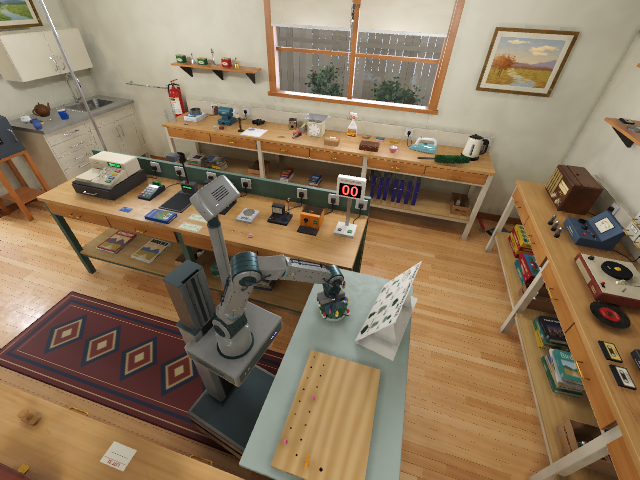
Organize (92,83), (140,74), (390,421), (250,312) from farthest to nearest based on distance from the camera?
(92,83) > (140,74) > (250,312) > (390,421)

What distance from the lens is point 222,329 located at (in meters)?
1.22

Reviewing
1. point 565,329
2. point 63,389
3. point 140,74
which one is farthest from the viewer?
point 140,74

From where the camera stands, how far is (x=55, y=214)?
2.46 m

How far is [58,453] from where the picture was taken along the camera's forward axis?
1.08 meters

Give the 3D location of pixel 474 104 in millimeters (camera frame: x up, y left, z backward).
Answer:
(1389, -1584, -3114)

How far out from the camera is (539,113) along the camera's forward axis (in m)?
3.00

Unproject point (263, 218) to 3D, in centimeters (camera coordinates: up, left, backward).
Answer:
(15.7, 41.4, -222.4)

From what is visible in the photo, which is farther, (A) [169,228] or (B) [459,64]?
(B) [459,64]

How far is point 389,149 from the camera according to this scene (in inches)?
125.33

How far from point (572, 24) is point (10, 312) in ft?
17.42

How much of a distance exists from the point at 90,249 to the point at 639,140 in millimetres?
4280

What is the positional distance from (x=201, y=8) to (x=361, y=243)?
10.290 feet

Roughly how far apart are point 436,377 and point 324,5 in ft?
11.33

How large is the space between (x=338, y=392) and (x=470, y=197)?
3.17m

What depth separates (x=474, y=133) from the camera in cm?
327.7

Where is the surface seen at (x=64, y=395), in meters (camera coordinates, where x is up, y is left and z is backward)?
(-1.049, 1.724, -2.049)

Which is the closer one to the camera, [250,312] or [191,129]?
[250,312]

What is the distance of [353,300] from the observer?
5.403 ft

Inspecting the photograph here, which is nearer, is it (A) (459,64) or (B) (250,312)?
(B) (250,312)

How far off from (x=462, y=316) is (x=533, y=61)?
2398 millimetres

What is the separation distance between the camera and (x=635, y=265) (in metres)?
1.95

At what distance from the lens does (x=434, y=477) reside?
176.3 cm
